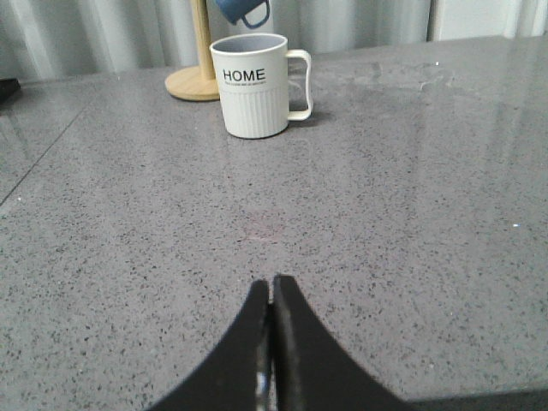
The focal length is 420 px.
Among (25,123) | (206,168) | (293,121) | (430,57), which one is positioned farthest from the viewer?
(430,57)

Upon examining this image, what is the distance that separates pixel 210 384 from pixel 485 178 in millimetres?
367

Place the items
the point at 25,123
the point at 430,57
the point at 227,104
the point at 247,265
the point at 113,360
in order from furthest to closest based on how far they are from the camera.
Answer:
the point at 430,57 → the point at 25,123 → the point at 227,104 → the point at 247,265 → the point at 113,360

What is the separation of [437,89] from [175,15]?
438 mm

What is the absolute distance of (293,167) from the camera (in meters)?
0.42

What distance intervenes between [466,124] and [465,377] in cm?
31.7

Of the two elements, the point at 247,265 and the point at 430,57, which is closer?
the point at 247,265

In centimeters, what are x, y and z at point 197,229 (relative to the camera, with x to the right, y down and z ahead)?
(-6.1, 2.7, 34.5)

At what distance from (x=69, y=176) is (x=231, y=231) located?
207 millimetres

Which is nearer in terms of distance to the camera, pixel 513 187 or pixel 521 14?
pixel 513 187

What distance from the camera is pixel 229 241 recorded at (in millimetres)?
329

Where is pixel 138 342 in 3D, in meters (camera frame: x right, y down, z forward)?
(-0.080, 0.089, 0.257)

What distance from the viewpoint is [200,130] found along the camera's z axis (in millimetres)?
508

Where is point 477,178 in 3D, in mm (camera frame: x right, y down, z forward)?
(182, -15, 374)

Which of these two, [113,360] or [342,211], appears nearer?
[113,360]

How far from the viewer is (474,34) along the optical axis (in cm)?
74.3

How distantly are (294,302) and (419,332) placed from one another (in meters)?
0.18

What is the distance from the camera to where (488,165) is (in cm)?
39.0

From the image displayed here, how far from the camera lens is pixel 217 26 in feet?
2.38

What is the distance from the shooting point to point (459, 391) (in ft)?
0.71

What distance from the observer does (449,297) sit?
0.27 m

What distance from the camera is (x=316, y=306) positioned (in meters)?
0.27

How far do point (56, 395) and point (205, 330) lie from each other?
3.40 inches
